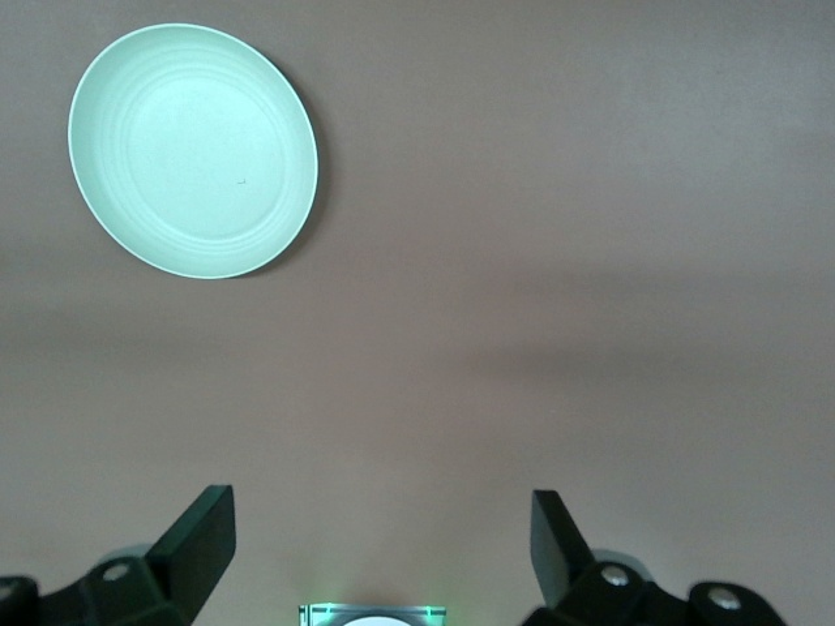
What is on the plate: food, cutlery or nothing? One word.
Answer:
Nothing
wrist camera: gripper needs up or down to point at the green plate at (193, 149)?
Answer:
up
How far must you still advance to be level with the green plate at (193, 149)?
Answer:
34.3 centimetres
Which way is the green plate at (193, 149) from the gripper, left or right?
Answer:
left
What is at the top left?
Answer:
It is a round, pale green plate.
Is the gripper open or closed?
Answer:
Wide open
